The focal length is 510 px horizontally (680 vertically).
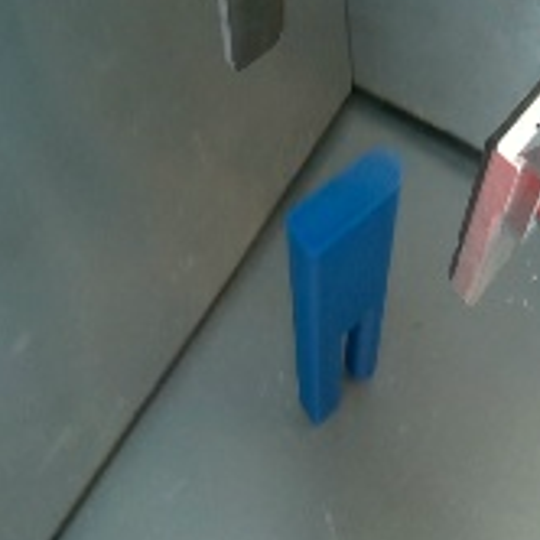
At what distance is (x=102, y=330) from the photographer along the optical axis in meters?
0.225

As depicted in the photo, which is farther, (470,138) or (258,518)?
(470,138)

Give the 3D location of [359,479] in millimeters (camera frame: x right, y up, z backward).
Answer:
(39, -67, -218)

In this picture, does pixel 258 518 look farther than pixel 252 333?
No

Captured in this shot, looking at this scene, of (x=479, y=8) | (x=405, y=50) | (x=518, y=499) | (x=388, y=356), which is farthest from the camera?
(x=405, y=50)

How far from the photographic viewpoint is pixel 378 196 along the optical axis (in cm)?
15.6

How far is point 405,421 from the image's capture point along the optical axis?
0.743ft

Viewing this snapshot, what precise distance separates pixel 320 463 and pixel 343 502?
0.016 m

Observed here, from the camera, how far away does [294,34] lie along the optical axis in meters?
0.286

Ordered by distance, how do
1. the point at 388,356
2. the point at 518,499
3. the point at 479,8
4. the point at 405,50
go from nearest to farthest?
1. the point at 518,499
2. the point at 388,356
3. the point at 479,8
4. the point at 405,50

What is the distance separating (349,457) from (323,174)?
0.126 m

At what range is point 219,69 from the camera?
25.9 cm

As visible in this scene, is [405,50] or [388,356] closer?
[388,356]

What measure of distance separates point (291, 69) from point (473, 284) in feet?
0.632

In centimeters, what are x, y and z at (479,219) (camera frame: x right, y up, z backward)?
(4.6, 0.8, -10.9)

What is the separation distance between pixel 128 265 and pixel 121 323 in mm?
19

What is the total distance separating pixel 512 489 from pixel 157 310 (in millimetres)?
166

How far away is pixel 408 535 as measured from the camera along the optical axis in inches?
8.10

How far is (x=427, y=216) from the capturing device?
0.275 metres

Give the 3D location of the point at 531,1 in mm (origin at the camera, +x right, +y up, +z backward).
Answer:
(142, 109, -259)

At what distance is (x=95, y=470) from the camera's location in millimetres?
223

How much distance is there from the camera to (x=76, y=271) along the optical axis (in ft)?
0.722

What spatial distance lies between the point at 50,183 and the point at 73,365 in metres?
0.057
